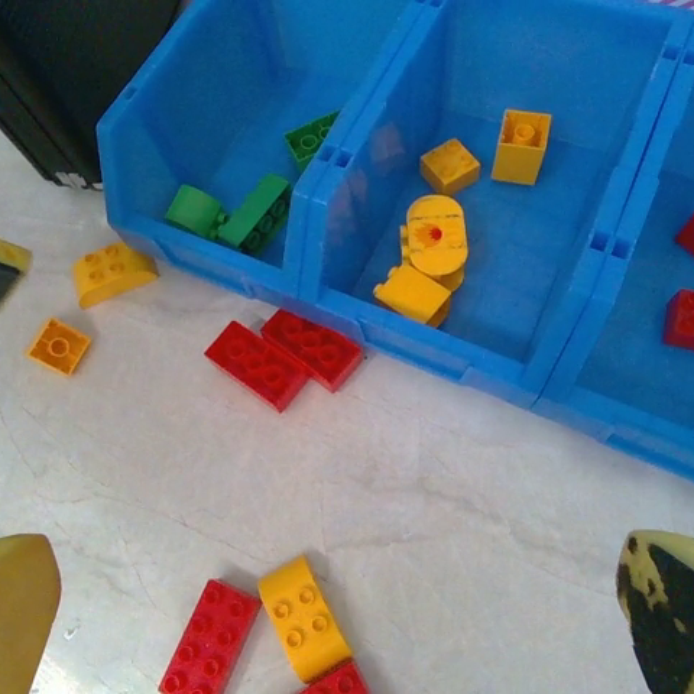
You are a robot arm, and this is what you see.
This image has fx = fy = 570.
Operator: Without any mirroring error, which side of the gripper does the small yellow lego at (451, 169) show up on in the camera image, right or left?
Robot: right
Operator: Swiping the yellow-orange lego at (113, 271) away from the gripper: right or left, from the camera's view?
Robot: left
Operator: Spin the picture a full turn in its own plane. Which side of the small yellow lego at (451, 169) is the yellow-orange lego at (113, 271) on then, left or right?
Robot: left
